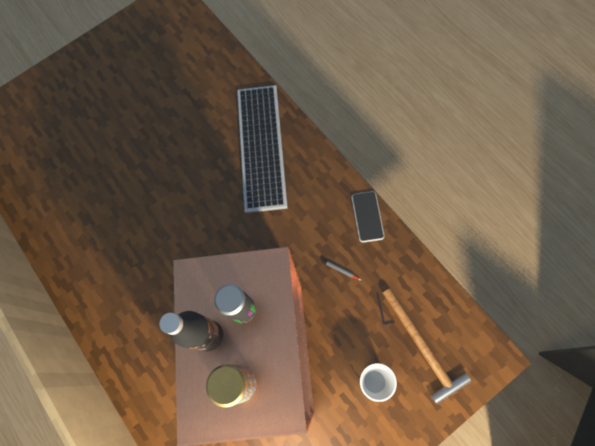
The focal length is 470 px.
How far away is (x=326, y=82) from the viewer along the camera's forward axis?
261.7cm

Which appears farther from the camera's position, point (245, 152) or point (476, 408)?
point (245, 152)

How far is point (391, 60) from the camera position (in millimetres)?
2634

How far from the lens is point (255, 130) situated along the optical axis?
4.997ft

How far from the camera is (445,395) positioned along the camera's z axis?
1238 millimetres

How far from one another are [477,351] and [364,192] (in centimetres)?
54.9

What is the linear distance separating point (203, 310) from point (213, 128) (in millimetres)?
793

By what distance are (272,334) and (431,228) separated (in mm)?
1595

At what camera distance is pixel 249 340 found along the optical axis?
907 mm

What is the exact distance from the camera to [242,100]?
61.56 inches

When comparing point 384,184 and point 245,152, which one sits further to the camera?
point 384,184

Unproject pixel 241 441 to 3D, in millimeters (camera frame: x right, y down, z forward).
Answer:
(-149, 583, 1259)

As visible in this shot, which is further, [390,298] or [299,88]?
[299,88]

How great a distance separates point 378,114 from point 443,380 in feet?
5.337

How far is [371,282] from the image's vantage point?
136.7 centimetres

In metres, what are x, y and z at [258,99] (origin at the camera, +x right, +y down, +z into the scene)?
(-0.128, -0.405, 1.557)

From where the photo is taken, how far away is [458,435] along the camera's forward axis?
203.8 cm
